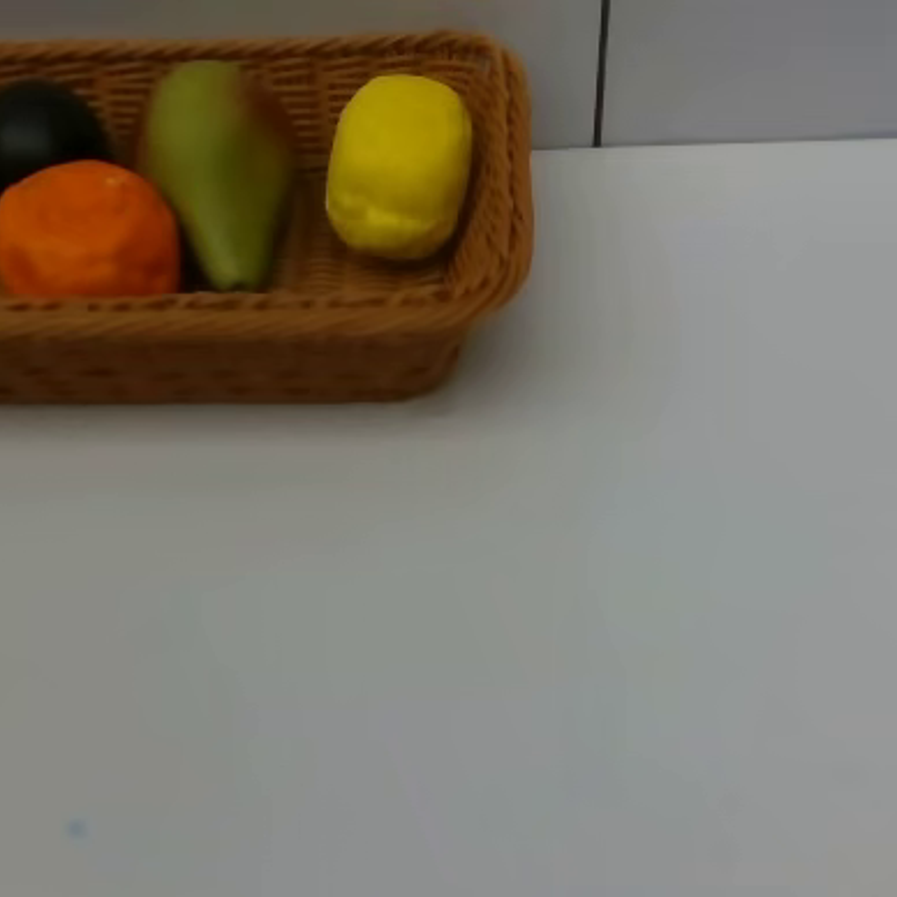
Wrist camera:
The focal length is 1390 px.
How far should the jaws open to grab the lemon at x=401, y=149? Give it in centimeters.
5.5 cm
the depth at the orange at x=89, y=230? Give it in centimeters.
53.5 cm
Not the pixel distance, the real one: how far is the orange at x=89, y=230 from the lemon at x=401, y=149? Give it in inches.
5.0 in
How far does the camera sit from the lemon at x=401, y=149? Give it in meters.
0.555 m
